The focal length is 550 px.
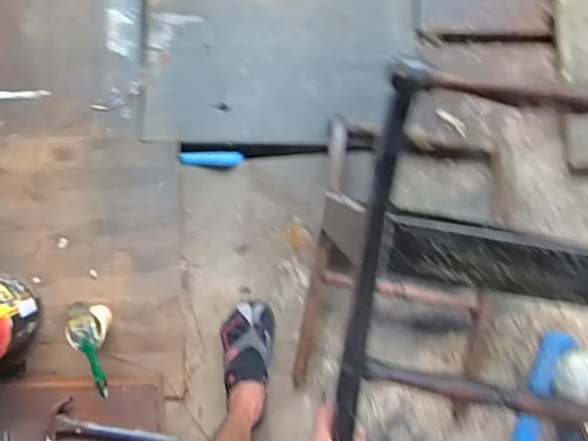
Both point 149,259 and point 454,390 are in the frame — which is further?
point 149,259

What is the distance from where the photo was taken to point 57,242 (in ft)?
3.932

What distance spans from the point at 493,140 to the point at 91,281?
94.0 cm

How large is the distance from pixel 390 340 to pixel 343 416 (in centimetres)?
61.9

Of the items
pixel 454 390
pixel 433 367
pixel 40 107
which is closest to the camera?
pixel 454 390

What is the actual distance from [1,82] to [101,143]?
0.290 meters

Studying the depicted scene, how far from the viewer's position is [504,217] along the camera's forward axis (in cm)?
120.0

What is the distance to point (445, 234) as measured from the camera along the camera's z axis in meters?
0.648

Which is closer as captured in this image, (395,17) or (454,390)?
(454,390)

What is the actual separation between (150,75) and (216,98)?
0.536 feet

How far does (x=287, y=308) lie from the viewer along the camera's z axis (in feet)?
4.095

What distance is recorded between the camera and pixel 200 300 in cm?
124.6

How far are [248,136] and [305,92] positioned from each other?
0.158 m

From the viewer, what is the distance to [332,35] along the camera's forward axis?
48.05 inches

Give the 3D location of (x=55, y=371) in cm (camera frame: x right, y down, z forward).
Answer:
(-52.1, 32.8, 117.4)

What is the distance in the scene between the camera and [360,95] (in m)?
1.217

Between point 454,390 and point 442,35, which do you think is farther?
point 442,35

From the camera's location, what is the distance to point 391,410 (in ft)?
4.259

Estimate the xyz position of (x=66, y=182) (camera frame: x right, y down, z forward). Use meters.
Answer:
(-0.520, -0.084, 1.193)

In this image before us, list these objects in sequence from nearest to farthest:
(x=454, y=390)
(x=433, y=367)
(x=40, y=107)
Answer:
1. (x=454, y=390)
2. (x=40, y=107)
3. (x=433, y=367)

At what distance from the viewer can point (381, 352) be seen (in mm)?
1267

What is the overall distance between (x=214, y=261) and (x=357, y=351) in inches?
24.73

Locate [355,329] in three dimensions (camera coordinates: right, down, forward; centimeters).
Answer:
(6.6, 12.3, 66.5)
